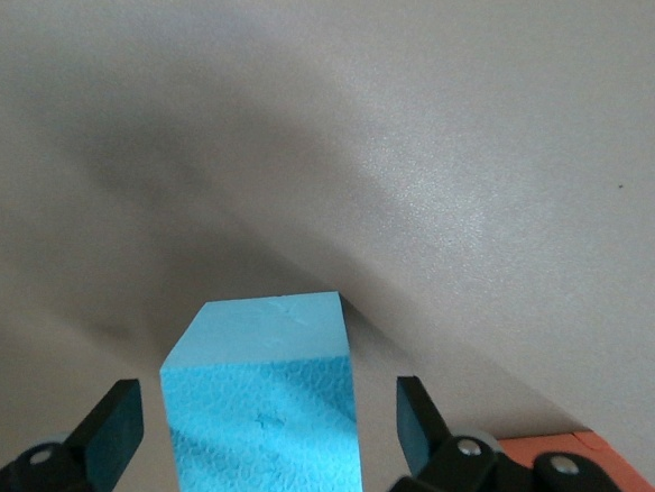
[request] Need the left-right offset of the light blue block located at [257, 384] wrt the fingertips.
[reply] Left by 2 mm.
